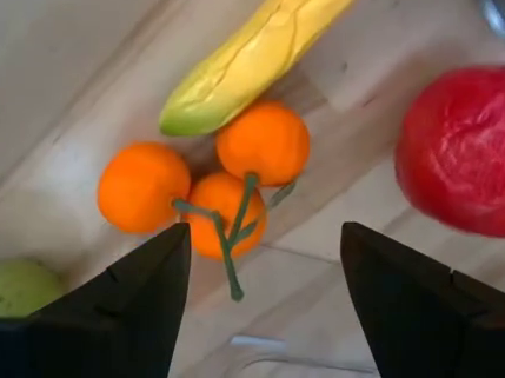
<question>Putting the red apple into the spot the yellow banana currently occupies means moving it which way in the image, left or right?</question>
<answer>left</answer>
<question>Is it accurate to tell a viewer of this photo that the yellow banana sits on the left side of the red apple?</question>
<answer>yes</answer>
